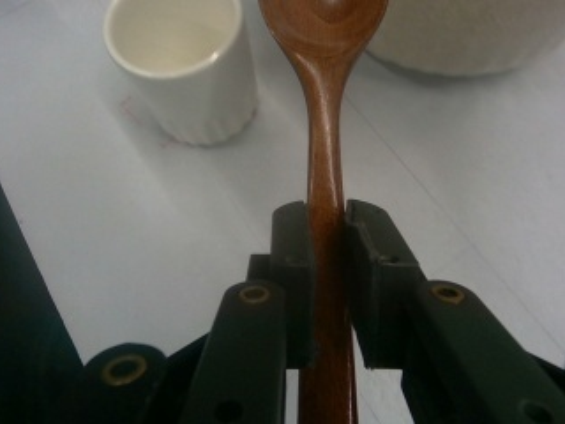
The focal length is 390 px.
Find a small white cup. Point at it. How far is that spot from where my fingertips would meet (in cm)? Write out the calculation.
Where the fingertips would meet: pixel (322, 234), depth ≈ 11.2 cm
Small white cup: pixel (177, 41), depth ≈ 21.3 cm
Ahead = object depth - fingertip depth = 21.3 - 11.2 = 10.1 cm
Right of the fingertips ≈ -7.3 cm
Down from the fingertips ≈ -10.1 cm
Distance = √(ahead² + right² + down²) = √(10.1² + (-7.3)² + (-10.1)²) = 16.0 cm
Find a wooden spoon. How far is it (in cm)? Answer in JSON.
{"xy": [322, 30], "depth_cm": 10.0}
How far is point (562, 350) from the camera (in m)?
0.185
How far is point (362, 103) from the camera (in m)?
0.231
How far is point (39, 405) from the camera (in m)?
0.272
